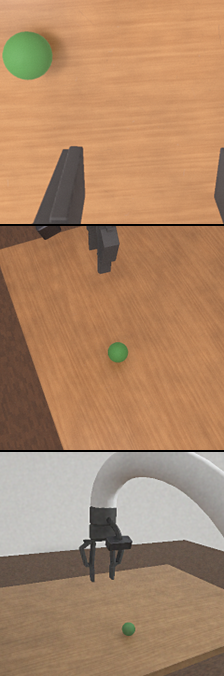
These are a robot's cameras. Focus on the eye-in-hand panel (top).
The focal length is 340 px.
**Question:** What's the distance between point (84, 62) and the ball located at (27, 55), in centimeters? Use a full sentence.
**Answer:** Measured point to point, point (84, 62) and the ball located at (27, 55) are 6.2cm apart.

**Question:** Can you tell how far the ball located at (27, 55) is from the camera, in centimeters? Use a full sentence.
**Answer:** The camera is separated from the ball located at (27, 55) by 28.3cm.

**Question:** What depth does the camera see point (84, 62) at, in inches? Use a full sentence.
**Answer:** Measured from the camera, point (84, 62) is 12.8in away.

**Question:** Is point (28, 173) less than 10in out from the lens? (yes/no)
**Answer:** No

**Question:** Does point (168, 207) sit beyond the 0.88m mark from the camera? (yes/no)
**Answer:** No

